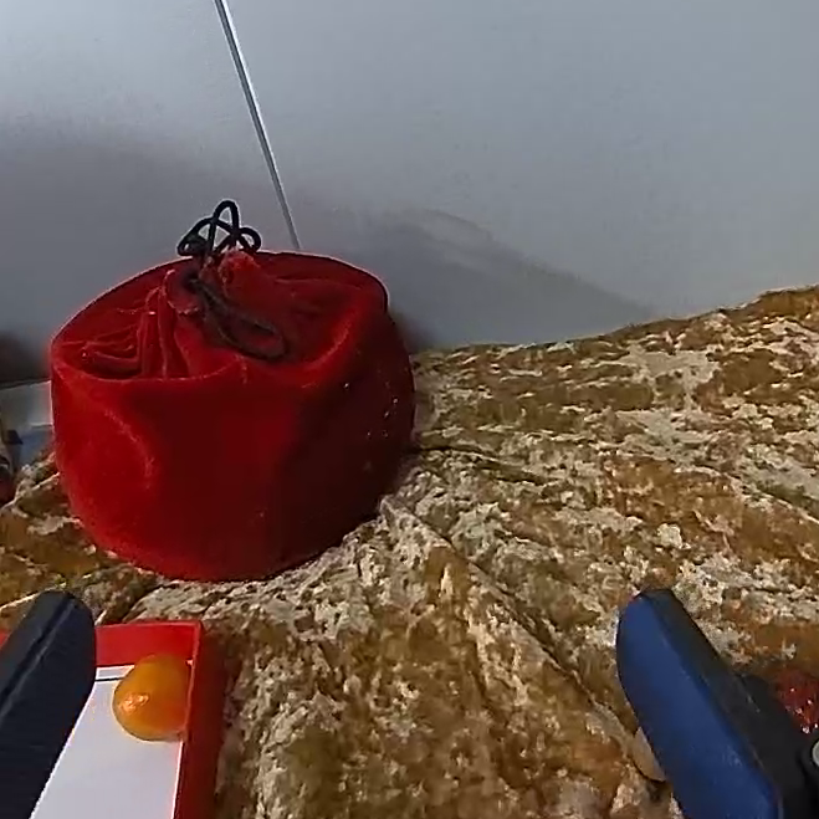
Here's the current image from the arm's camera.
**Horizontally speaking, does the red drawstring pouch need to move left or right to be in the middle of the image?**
right

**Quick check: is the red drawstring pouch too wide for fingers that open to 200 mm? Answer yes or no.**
no

